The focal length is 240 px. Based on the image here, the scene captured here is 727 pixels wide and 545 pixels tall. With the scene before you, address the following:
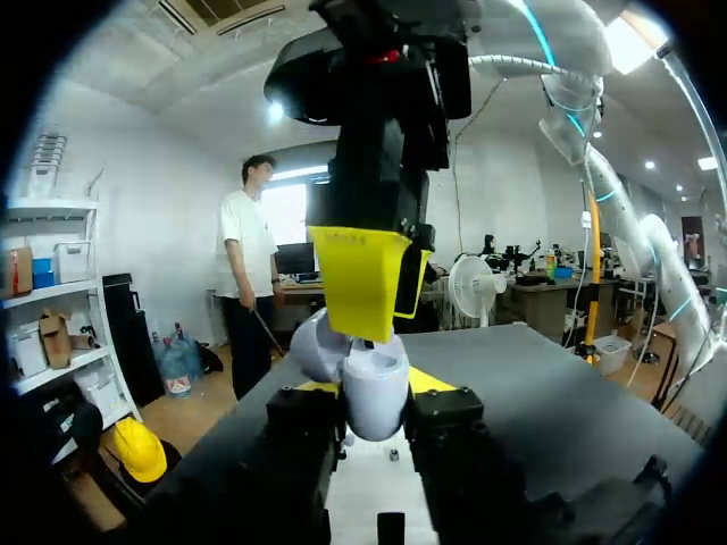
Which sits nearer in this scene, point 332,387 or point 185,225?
point 332,387

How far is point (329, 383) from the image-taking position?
93 millimetres

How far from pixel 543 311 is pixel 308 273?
7.312 feet

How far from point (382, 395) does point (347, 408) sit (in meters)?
0.02

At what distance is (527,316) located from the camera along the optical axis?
1.29 metres

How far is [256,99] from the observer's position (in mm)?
1696

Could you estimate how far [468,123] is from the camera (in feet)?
7.68

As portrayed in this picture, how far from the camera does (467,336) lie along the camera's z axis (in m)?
0.61

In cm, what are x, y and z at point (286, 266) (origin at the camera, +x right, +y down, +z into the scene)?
(-99.2, -13.2, 258.6)

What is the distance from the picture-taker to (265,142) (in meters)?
2.52

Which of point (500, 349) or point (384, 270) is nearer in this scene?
point (384, 270)

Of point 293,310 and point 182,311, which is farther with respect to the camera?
point 293,310

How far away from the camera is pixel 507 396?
0.31 meters

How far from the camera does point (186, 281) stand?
1985 millimetres

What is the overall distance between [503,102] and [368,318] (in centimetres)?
299.3

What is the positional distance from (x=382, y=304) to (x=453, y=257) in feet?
9.27

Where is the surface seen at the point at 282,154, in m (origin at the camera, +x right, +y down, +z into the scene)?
(-1.295, -1.731, 2.869)
